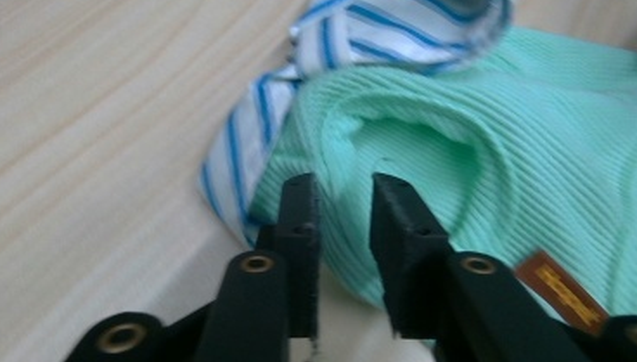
> Can you tell how far the point at x=424, y=222 is from the camera? Tell me briefly.
About 79 mm.
> How far away does the point at x=454, y=51 sit from the point where this was shot? Tell me briefly.
144 mm from the camera.
> Work out how far the mint-green knitted garment at pixel x=497, y=148 is from the point at x=424, y=222. Tell me briefly.
55 mm or so.
> The small brown label at pixel x=561, y=288: more than 70 mm from the lens or not? (Y/N)
Y
> What is the depth value of the point at x=554, y=120? Answer in a sentence.
The depth is 130 mm.
> Estimate the distance between the camera and the point at x=144, y=144. Tell me briefly.
Depth: 147 mm.
> What's the distance to the mint-green knitted garment at pixel x=497, y=148 from the camera position? Tell me briefly.
Looks like 118 mm.
> Report the point-to-point distance between the point at x=153, y=271 and the small brown label at pixel x=561, y=288. Tell me briefly.
Somewhere around 128 mm.
